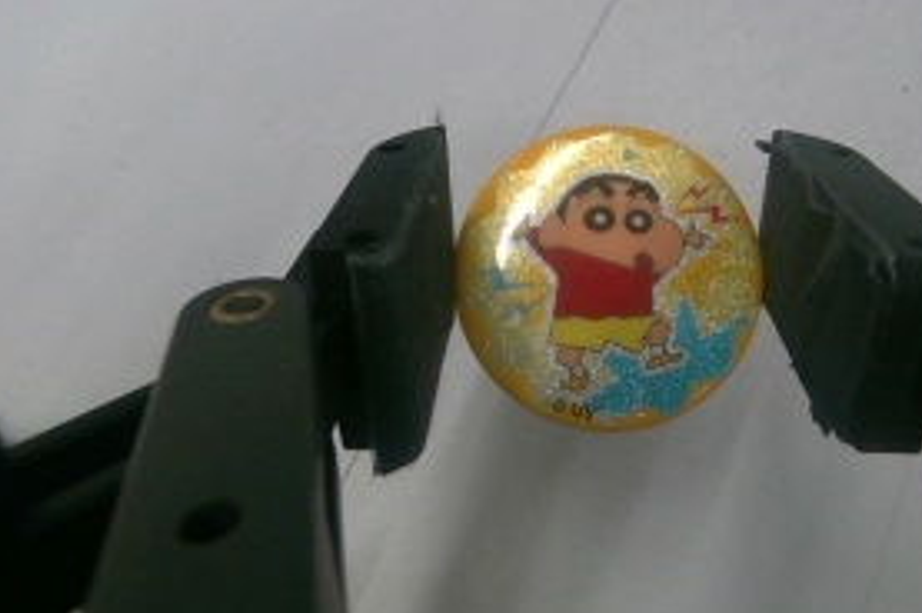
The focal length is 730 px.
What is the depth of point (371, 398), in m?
0.078
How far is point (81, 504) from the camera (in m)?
0.064
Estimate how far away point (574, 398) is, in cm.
9.0
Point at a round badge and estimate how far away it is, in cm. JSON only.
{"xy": [610, 248], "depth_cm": 9.3}
